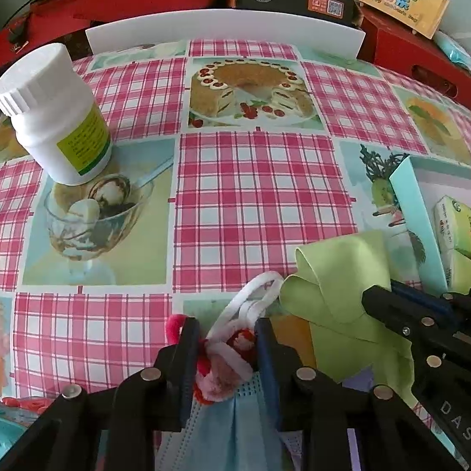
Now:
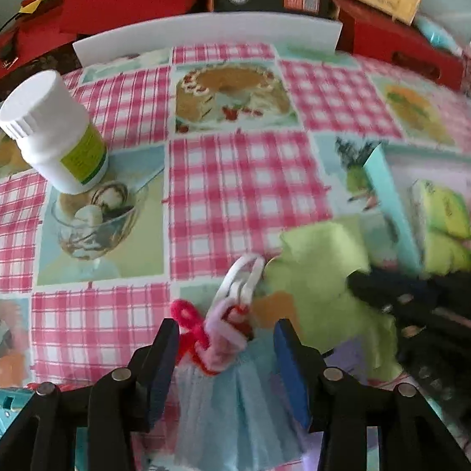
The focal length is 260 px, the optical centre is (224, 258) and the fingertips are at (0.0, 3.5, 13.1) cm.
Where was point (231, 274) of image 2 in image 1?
[244, 293]
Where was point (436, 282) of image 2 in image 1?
[459, 304]
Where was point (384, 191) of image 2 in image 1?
[410, 207]
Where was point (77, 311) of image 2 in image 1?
[64, 317]
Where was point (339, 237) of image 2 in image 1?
[361, 253]
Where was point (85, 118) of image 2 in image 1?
[89, 99]
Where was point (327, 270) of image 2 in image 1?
[347, 291]
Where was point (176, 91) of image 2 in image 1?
[192, 84]
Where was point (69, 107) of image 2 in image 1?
[71, 82]
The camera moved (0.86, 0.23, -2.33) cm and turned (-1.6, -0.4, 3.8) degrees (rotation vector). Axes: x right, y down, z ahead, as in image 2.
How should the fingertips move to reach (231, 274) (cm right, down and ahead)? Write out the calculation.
Match in image 1: (244, 293)
Lens distortion: small
Without the rotation = (244, 293) rotated by (1.6, 0.4, -3.8) degrees = (248, 284)
Parallax in x = 248 − 231 = 17 px
Pixels from centre = 248 − 224 = 24 px
Depth = (focal length × move right − pixels from centre × move ahead) / parallax = (260 × 0.86 − 24 × (-2.33)) / 17 = (223.6 − (-55.92)) / 17 = 279.52 / 17 = 16.4 cm
Right of the camera = (x − centre x) × depth / focal length = (231 − 224) × 16.4 / 260 = 0.4 cm
Down from the camera = (y − centre y) × depth / focal length = (274 − 258) × 16.4 / 260 = 1.0 cm
From the fingertips = (right, down, depth) − fingertips = (0.4, 1.0, 16.4) − (0.0, 3.5, 13.1) = (0.4, -2.5, 3.3) cm
Would closing now pinch that exact spot? no
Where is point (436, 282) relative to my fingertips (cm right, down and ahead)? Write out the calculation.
Match in image 1: (459, 304)
Lens distortion: too large to triangulate
Depth ≈ 11.6 cm
Right of the camera ≈ 12.7 cm
Down from the camera ≈ 1.5 cm
From the fingertips = (right, down, depth) − fingertips = (12.7, 1.5, 11.6) − (0.0, 3.5, 13.1) = (12.7, -2.0, -1.5) cm
Would closing now pinch that exact spot? no
